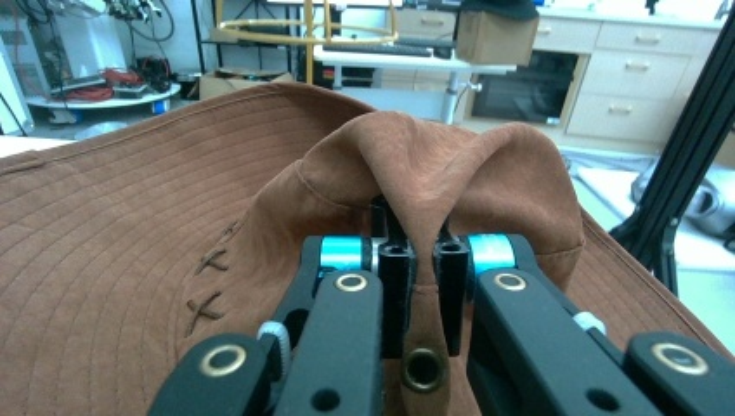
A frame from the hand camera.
> Depth comparison between the point at (314, 321) and the small brass eyelet at (422, 368): which is farther?
the small brass eyelet at (422, 368)
> How far back from the lens is the brown fabric at (416, 215)? Report lengths in metres.
0.09 m
